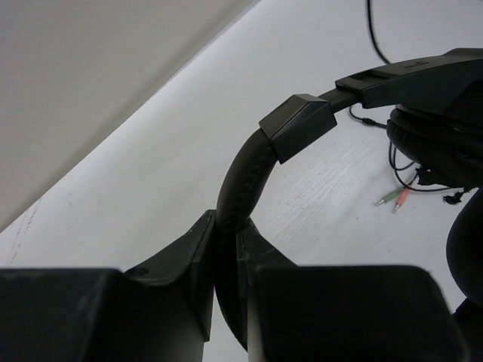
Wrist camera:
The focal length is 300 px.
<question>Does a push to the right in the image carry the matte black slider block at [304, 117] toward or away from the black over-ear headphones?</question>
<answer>toward</answer>
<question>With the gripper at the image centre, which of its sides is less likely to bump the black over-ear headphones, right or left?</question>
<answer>left</answer>
